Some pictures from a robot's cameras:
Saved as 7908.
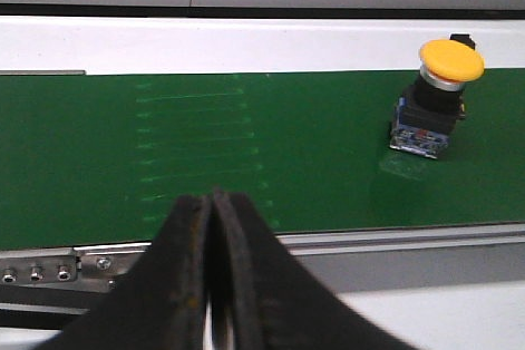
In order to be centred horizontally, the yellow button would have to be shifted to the left.
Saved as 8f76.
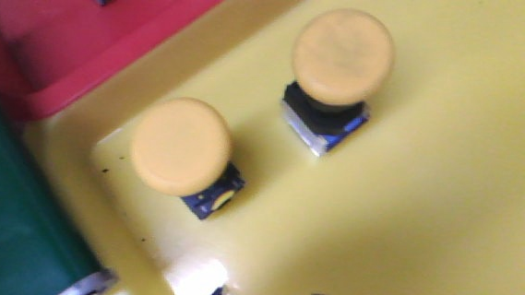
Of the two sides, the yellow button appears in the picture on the left.
